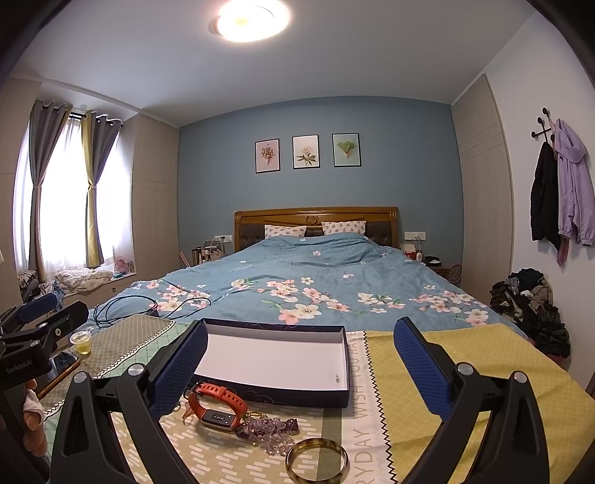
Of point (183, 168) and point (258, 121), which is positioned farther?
point (183, 168)

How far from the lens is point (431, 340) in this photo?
0.351m

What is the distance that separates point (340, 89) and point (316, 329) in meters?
2.616

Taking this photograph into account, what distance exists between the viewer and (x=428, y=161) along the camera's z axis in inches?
85.57

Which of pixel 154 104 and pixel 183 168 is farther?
pixel 183 168

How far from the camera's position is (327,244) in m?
2.052

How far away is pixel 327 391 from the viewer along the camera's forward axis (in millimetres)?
227

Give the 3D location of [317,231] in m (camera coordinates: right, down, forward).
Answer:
(0.200, -0.104, 2.317)

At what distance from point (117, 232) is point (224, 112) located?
2013 mm

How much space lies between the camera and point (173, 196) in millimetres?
2756

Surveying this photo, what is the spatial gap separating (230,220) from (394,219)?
6.128ft

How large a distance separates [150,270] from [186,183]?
123.9 centimetres

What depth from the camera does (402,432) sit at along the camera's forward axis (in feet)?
0.548

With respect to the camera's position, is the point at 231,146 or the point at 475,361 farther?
the point at 231,146

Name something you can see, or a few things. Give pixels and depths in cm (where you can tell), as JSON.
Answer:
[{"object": "orange watch", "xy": [218, 405], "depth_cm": 22.9}, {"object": "box", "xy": [276, 360], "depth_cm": 34.3}, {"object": "cloth-covered bench", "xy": [466, 358]}, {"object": "bed", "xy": [317, 276], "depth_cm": 113.9}, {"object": "bangle", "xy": [317, 461]}]

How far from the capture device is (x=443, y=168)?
7.025 feet

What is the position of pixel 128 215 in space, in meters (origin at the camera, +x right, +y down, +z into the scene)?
(-1.882, -0.335, 2.043)

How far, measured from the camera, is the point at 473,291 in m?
1.864
